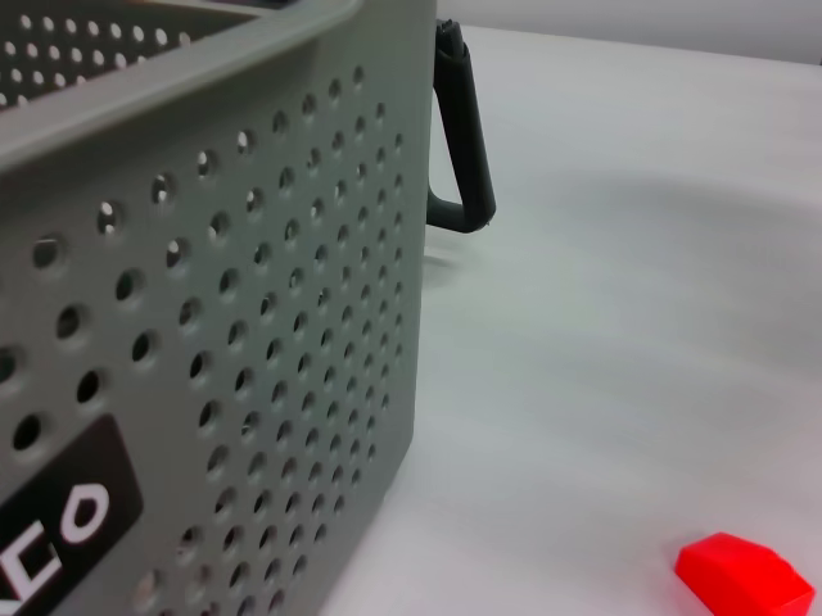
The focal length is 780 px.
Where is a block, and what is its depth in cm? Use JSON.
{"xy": [745, 575], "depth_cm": 20.8}
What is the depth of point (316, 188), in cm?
14.9
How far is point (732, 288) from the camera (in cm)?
36.4
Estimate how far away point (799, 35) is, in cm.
71.2
